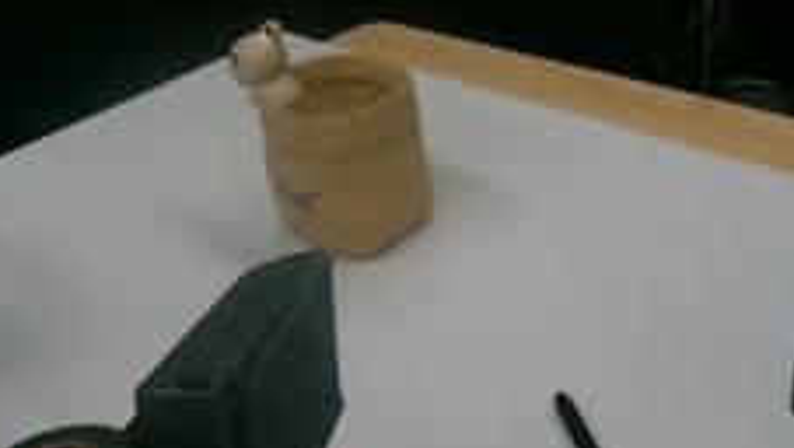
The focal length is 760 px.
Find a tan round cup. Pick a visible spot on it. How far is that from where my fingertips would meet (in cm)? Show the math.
Where the fingertips would meet: pixel (562, 334), depth ~ 11.2 cm
Tan round cup: pixel (348, 152), depth ~ 33.4 cm
Forward = object depth - fingertip depth = 33.4 - 11.2 = 22.2 cm
Right of the fingertips ~ -7.6 cm
Down from the fingertips ~ -6.4 cm
Total distance = sqrt(forward**2 + right**2 + down**2) = sqrt(22.2**2 + (-7.6)**2 + (-6.4)**2) = 24.3 cm
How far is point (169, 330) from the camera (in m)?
0.34
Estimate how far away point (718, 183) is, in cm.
39.9
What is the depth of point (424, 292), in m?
0.35
